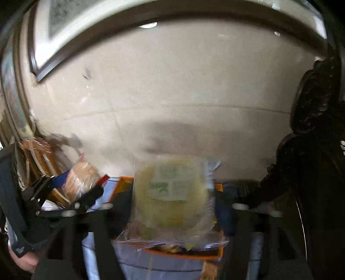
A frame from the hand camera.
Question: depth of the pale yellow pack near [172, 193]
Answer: 0.084 m.

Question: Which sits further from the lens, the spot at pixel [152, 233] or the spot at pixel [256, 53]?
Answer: The spot at pixel [256, 53].

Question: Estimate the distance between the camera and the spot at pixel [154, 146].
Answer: 0.409 m.

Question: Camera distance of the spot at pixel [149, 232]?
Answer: 0.077 m.

